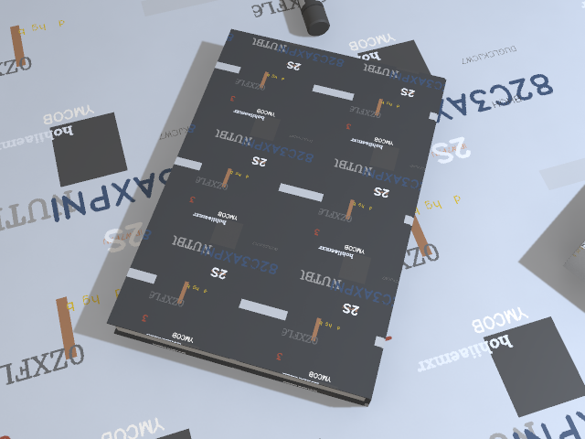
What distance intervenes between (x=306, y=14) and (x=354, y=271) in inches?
6.99

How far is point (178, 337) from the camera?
0.341m

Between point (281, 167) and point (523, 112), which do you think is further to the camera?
point (523, 112)

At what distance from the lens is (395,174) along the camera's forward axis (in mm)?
383

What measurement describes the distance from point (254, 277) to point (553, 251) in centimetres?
16.4

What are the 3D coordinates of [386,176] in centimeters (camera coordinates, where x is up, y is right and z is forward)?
(2.3, 5.1, 38.3)

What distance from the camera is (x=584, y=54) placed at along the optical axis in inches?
17.48

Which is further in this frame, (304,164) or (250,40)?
(250,40)

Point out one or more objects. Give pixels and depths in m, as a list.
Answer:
- book [286,217]: 0.371 m

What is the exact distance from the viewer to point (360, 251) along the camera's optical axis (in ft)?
1.189

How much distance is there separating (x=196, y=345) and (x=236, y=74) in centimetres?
16.4

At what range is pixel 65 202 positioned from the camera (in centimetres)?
39.3

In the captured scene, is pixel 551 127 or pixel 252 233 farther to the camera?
pixel 551 127

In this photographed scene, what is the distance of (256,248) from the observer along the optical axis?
0.363 meters

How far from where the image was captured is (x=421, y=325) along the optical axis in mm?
363

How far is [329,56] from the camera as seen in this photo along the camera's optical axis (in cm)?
42.0

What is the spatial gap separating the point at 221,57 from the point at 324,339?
0.182 m

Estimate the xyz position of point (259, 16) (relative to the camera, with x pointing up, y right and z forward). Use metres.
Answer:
(0.131, -0.022, 0.455)
